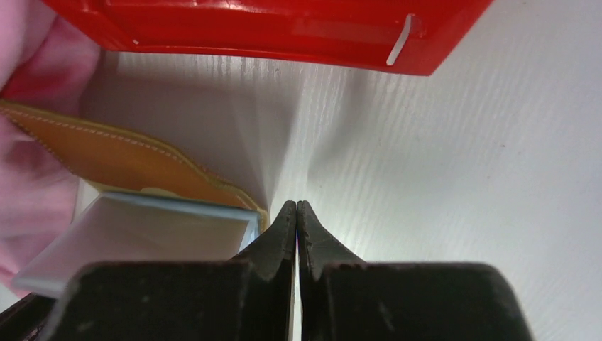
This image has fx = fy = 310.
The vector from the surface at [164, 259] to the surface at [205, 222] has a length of 2.7 centimeters.
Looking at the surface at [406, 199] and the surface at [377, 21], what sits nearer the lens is the surface at [377, 21].
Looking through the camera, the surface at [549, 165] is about 14.7 centimeters away.
